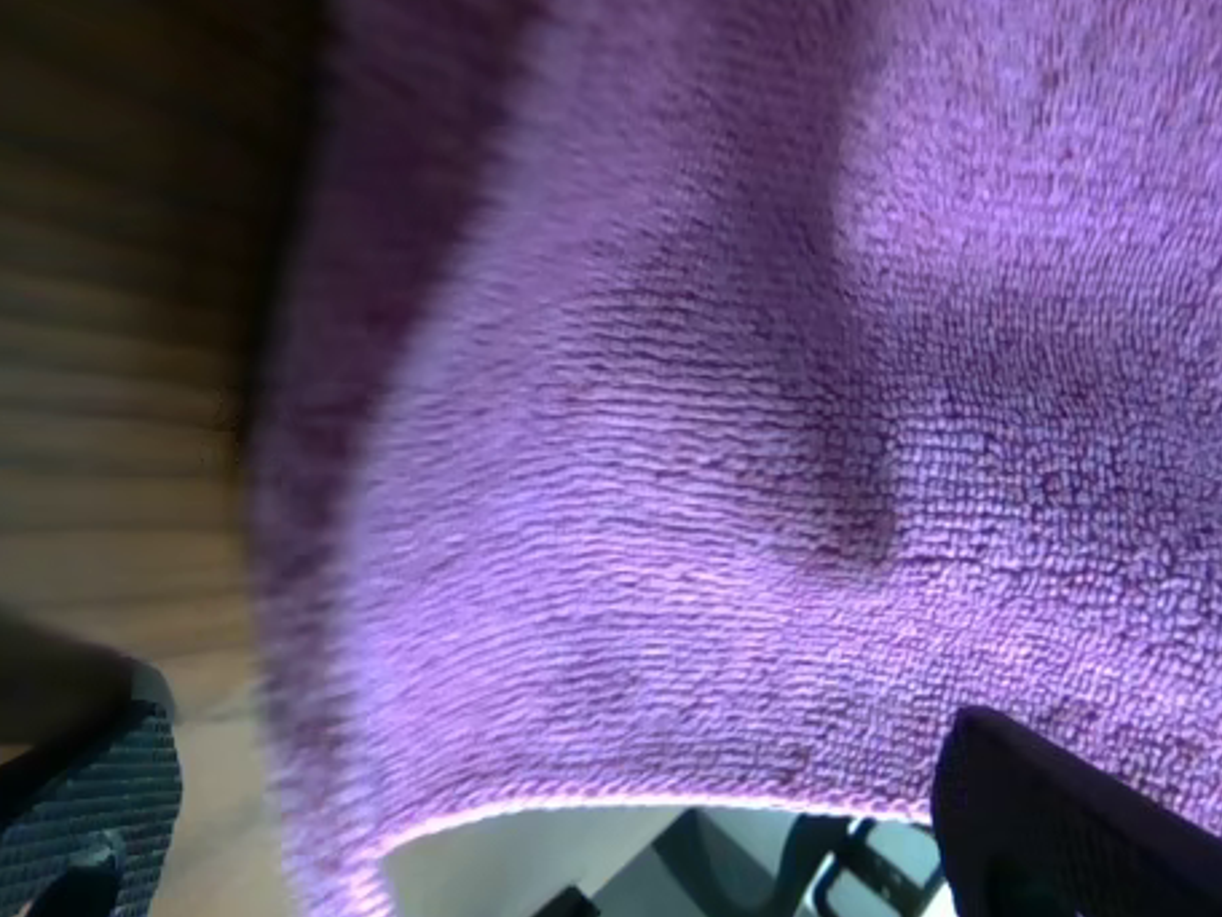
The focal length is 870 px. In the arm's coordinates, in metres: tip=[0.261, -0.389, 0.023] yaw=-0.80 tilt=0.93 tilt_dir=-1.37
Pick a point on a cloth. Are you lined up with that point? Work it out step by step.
Cloth: at (834, 400)
Spot straight below the gripper: (402, 624)
Gap right in the image ~ 0.055 m
Gap up in the image ~ 0.012 m
Image right, in the arm's axes = (cos(yaw), sin(yaw)) = (cos(-0.80), sin(-0.80)) = (0.697, -0.717)
Image up, in the arm's axes = (-sin(yaw), cos(yaw)) = (0.717, 0.697)
Move = gap right * image right + gap up * image up = 0.055 * (0.697, -0.717) + 0.012 * (0.717, 0.697) = (0.047, -0.031) m
New position = tip + move = (0.261, -0.389) + (0.047, -0.031) = (0.308, -0.420) m
Distance to move = sqrt(0.047**2 + (-0.031)**2) = 0.056 m
Lined up (within 0.02 m)? 0.056 >= 0.02, so no
